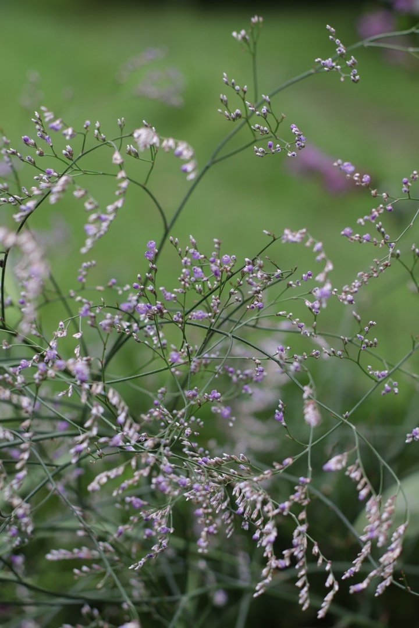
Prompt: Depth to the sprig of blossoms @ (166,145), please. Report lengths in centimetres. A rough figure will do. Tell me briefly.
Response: 53 centimetres.

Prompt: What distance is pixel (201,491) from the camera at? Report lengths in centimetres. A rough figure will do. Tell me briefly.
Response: I'd say 52 centimetres.

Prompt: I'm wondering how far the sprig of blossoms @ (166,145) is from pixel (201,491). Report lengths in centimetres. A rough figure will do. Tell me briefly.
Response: About 20 centimetres.

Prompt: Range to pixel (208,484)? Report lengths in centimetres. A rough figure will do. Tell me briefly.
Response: Pixel (208,484) sits about 54 centimetres away.

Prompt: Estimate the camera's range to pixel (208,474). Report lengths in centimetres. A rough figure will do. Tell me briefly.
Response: Roughly 54 centimetres from the viewpoint.

